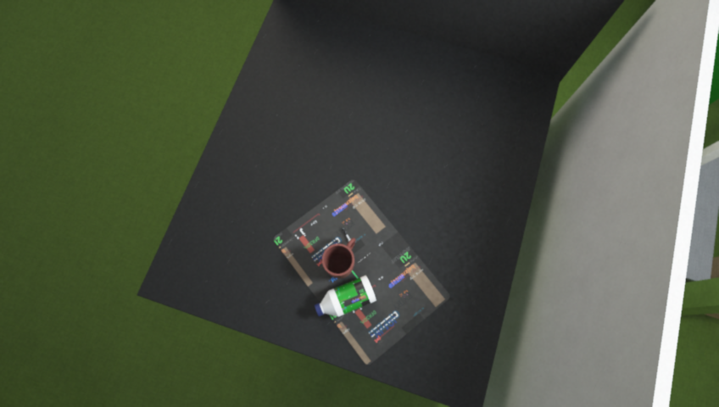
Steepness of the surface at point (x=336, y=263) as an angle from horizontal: 0°
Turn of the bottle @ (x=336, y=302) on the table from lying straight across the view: 22°
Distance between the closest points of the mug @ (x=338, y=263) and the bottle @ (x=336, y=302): 1.6 centimeters
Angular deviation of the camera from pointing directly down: 16°
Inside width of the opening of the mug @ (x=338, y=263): 6.8 centimeters
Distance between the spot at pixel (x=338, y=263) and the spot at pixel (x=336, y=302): 11.9 centimeters
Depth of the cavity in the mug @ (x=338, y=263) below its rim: 8.9 centimeters
